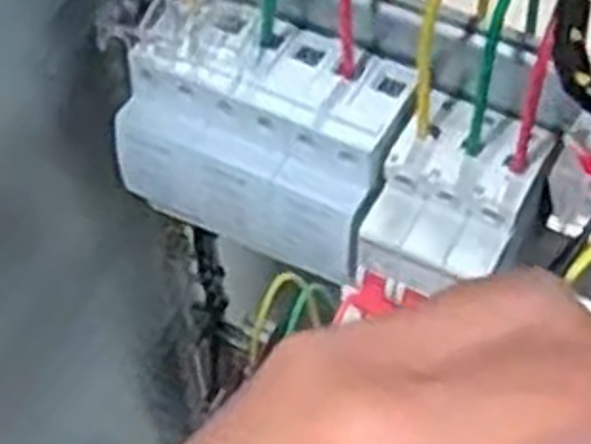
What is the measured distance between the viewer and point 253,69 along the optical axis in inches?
19.23

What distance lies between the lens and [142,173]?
51.8 centimetres

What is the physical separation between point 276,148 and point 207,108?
32mm

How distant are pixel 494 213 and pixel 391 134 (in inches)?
1.98

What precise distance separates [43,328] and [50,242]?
0.047m

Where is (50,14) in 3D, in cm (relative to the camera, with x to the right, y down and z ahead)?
(-10.7, -9.0, 54.7)

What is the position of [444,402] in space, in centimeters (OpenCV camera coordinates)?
(2.8, 3.3, 22.6)

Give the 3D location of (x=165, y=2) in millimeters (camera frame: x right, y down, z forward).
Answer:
(-52, -87, 500)

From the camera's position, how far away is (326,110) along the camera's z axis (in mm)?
472

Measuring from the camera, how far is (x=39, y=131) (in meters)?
0.569

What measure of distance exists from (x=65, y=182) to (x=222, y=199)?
123mm

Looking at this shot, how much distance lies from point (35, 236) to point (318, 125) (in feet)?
0.610

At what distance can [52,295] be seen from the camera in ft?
2.023

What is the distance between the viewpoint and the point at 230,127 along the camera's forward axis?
49.0 centimetres

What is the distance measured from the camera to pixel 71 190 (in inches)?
23.66

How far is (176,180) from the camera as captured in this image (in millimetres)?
511

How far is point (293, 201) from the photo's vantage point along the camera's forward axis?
0.489 metres

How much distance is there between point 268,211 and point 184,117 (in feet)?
0.166
